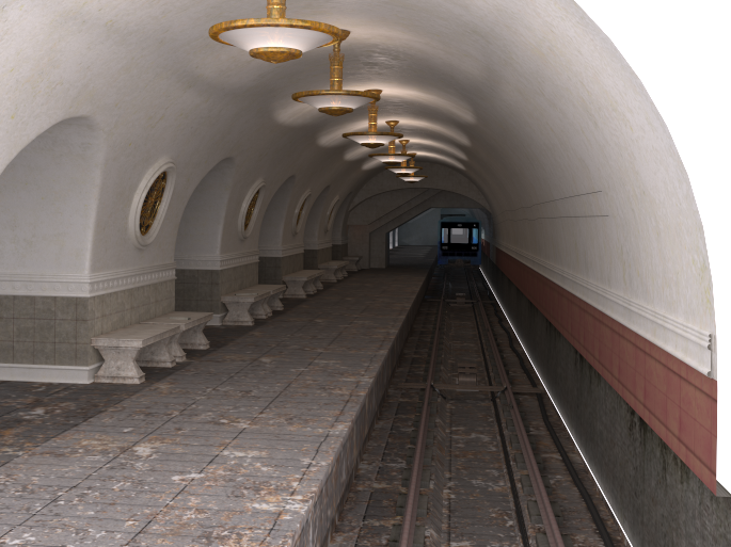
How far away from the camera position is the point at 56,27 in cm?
712

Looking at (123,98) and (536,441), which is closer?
(123,98)

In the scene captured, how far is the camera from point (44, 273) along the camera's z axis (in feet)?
34.6

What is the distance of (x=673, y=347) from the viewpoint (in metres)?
6.72

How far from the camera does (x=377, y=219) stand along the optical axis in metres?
35.7

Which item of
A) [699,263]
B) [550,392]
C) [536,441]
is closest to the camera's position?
[699,263]

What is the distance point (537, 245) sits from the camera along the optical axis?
1745 centimetres

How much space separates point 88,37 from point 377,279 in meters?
22.4

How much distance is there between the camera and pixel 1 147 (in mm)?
7751

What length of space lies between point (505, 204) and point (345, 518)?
16.0 meters

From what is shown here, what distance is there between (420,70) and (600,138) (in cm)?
525

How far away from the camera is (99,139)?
9671 mm

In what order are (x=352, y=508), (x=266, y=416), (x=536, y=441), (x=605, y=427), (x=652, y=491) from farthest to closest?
(x=536, y=441)
(x=605, y=427)
(x=352, y=508)
(x=266, y=416)
(x=652, y=491)

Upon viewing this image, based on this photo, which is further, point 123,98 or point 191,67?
point 191,67

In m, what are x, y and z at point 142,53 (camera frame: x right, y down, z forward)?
(-2.12, -2.09, 8.82)

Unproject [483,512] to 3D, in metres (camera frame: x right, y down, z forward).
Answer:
(1.22, 2.47, 10.07)

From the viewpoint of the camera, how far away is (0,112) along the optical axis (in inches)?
292

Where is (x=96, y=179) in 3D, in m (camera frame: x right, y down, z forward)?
(-2.94, -1.02, 10.17)

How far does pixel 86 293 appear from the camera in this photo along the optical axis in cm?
1051

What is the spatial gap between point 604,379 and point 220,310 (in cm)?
800

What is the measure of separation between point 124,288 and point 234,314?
5120 mm

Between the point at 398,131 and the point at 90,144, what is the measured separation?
533 inches

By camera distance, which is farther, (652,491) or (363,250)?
(363,250)
